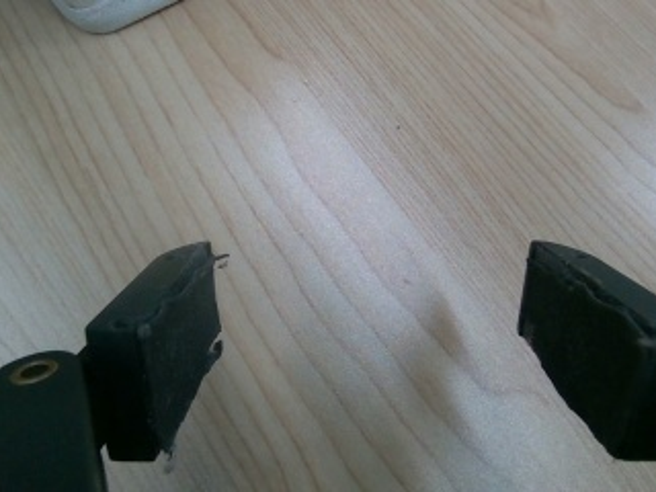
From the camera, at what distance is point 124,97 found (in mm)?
146

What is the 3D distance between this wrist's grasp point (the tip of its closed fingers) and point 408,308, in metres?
0.03

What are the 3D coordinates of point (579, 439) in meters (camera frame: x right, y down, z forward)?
(0.072, 0.056, 0.126)

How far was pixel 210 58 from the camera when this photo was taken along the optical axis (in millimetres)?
152

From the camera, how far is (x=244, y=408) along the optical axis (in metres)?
0.12

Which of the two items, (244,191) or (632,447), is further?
(244,191)

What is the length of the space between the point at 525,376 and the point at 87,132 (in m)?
0.15

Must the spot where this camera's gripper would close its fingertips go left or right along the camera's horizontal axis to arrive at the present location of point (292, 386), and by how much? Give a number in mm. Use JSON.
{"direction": "left", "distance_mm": 20}

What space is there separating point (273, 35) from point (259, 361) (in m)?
0.11

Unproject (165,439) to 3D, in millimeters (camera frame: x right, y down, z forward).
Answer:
(-26, 31, 71)

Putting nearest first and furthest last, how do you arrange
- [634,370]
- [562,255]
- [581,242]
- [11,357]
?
[634,370]
[562,255]
[11,357]
[581,242]

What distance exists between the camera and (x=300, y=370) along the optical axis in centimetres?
12.7

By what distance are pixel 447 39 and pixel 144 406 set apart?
153 mm

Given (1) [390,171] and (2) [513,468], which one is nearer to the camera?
(2) [513,468]

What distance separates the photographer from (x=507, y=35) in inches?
6.39

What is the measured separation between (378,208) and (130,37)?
0.10m

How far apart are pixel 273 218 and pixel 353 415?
0.06m

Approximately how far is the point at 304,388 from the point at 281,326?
0.02 m

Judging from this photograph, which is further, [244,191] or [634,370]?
[244,191]

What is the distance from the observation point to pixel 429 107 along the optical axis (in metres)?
0.15

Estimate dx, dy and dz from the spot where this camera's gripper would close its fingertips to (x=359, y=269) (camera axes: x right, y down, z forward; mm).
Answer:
(-1, 1, 23)

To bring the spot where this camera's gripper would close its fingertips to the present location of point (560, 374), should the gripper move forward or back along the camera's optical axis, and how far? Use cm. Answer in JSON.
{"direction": "back", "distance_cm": 2.8}

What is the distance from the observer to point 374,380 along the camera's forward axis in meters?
0.13

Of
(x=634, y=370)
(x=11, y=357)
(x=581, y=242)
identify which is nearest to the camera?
(x=634, y=370)

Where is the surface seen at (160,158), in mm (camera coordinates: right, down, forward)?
(-53, -27, 141)

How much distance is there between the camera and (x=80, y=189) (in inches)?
5.36

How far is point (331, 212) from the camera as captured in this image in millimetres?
140
